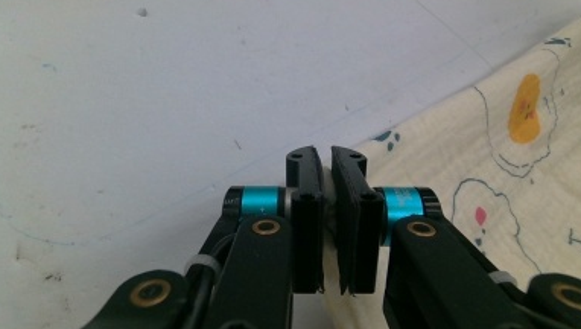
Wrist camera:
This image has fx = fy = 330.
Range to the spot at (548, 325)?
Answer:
5.0 cm
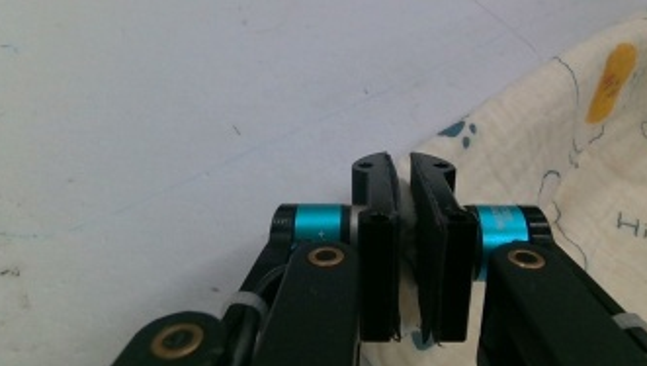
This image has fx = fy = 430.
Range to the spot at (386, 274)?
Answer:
7.9 cm
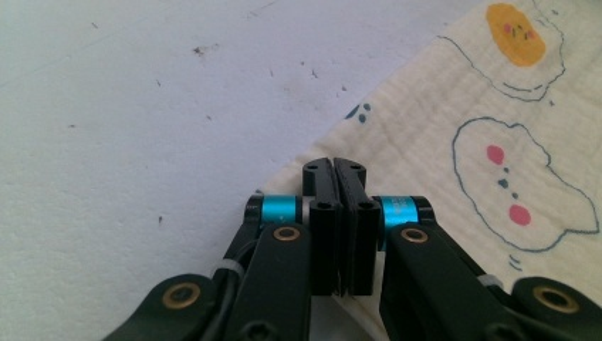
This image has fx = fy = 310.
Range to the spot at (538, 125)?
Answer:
14.1 cm
